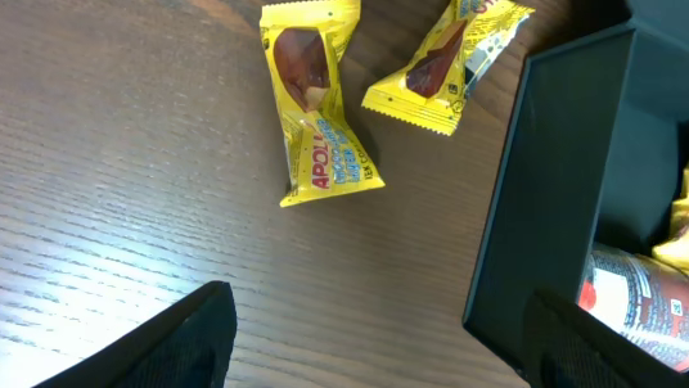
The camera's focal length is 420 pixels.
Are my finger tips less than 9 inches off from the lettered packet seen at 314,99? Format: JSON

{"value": true}

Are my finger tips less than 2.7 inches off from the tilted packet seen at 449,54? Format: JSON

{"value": false}

